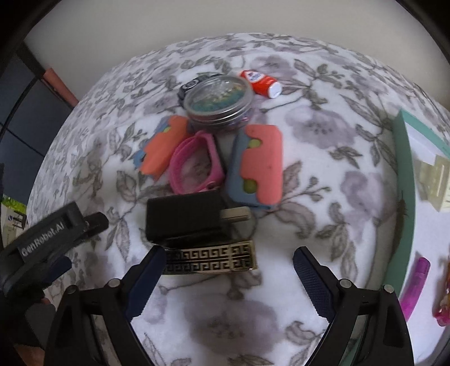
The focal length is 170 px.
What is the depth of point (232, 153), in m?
0.137
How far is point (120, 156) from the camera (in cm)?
19.2
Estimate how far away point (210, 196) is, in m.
0.104
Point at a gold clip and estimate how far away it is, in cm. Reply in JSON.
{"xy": [211, 258], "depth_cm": 11.3}
